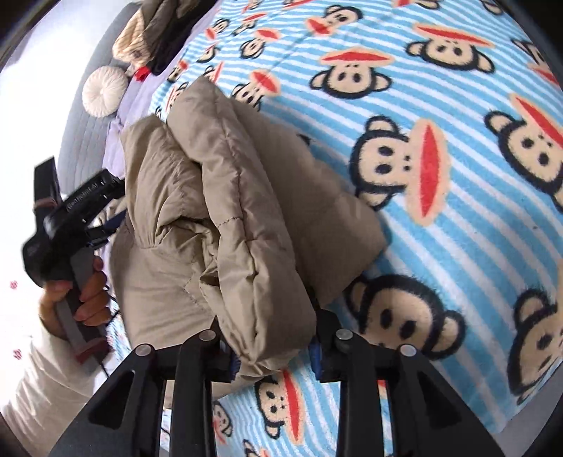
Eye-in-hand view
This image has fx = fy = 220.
(1) Estimate how far from the lens pixel [224, 264] is. Use centimeters.
Solution: In this image, the depth of pixel [224, 264] is roughly 9.1 centimeters.
(2) Estimate how far from the lens the jacket at pixel [218, 210] is. Use centimeters.
Solution: In this image, the depth of the jacket at pixel [218, 210] is roughly 9.7 centimeters.
(3) Estimate how far from the lens pixel [311, 264] is. Use centimeters.
Solution: In this image, the depth of pixel [311, 264] is roughly 12.7 centimeters.
(4) Estimate how far from the lens pixel [416, 165] is. Use centimeters.
Solution: In this image, the depth of pixel [416, 165] is roughly 11.2 centimeters.
(5) Estimate how far from the lens pixel [291, 103] is. Use centimeters.
Solution: In this image, the depth of pixel [291, 103] is roughly 18.6 centimeters.
(6) Estimate how far from the lens pixel [146, 310] is. Use centimeters.
Solution: In this image, the depth of pixel [146, 310] is roughly 17.8 centimeters.
(7) Can you tell how far pixel [450, 150] is from the camera? Use centimeters.
Solution: The distance between the camera and pixel [450, 150] comes out to 9.5 centimeters.
(8) Give the depth of pixel [156, 137] relative to the camera. Use centimeters.
Solution: Seen from the camera, pixel [156, 137] lies at a depth of 14.3 centimeters.
